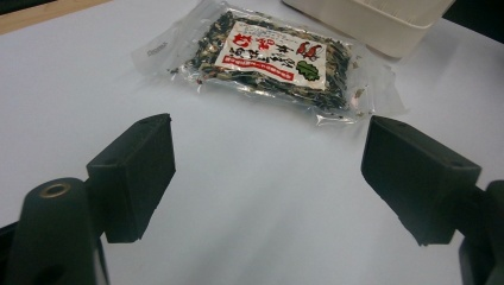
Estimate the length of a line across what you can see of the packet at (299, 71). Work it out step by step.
Physical span ≈ 28.9 cm
Edges: (164, 32), (399, 100)
Span in the image = √((399 - 164)² + (100 - 32)²) = 245 px
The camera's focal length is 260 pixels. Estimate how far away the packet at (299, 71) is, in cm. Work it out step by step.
Distance from the camera = focal length × physical span / span in the image = 260 × 28.9 / 245 = 30.7 cm
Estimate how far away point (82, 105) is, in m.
0.232
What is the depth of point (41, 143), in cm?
20.3
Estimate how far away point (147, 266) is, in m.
0.161
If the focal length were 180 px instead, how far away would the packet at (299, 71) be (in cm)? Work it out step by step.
Distance from the camera = focal length × physical span / span in the image = 180 × 28.9 / 245 = 21.2 cm
